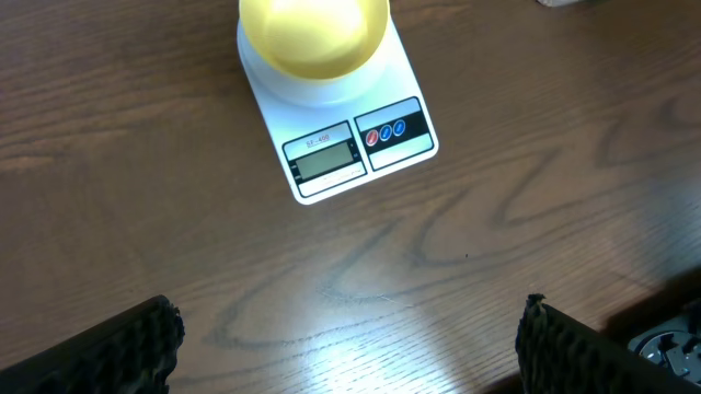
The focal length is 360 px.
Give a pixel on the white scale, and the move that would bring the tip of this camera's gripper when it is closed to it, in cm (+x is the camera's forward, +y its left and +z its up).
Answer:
(356, 153), offset (24.8, -0.4, 7.6)

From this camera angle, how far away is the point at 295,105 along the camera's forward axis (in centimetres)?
33.2

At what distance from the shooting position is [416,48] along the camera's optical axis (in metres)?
0.375

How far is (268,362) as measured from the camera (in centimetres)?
34.1

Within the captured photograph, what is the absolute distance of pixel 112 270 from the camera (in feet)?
1.084

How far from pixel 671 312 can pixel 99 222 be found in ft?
1.937

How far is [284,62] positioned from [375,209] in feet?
0.533

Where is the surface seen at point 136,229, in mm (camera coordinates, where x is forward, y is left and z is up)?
(335, 206, -30)

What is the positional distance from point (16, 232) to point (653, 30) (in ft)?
2.290

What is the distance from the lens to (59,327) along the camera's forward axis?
0.323 m

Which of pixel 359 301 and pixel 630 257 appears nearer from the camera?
pixel 359 301

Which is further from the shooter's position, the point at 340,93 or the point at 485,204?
the point at 485,204

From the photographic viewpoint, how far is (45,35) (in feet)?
1.100

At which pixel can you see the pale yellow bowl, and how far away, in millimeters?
[314, 32], 321 millimeters

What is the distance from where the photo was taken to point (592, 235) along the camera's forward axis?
384 mm

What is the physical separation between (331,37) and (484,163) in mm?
200

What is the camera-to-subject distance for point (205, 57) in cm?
35.0

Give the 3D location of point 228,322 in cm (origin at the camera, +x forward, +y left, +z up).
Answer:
(33.9, 12.0, -12.0)

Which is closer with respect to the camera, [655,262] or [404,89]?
[404,89]
